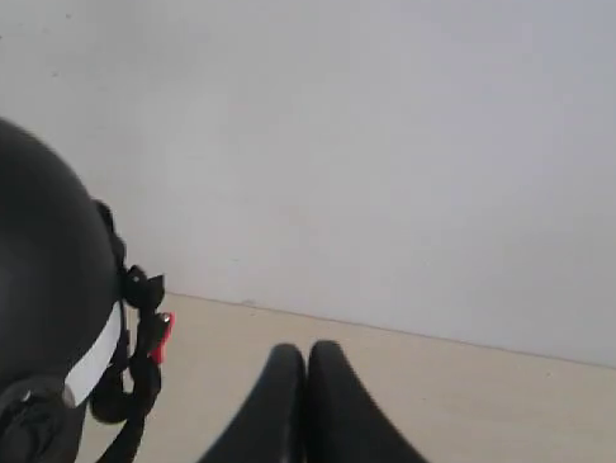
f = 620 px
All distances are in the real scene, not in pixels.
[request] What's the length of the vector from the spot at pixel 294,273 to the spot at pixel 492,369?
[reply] ~25.2 centimetres
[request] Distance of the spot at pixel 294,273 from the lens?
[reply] Looks like 75.7 centimetres.
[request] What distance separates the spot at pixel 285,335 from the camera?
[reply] Estimated at 75.6 centimetres.
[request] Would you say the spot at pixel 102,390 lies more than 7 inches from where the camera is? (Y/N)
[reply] Y.
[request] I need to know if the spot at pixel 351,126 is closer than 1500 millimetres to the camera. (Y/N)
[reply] Y.
